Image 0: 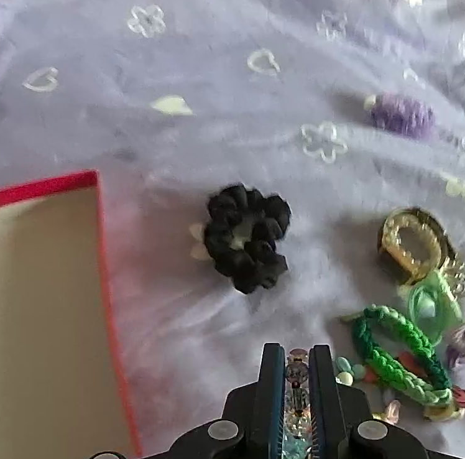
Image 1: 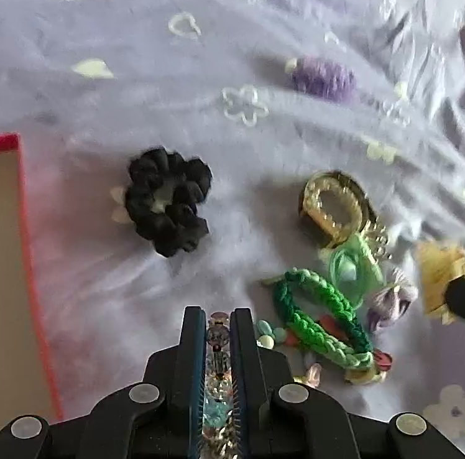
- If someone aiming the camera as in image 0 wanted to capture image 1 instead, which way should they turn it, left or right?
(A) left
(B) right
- B
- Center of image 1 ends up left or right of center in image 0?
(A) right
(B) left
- A
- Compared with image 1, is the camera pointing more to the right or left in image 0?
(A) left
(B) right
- A
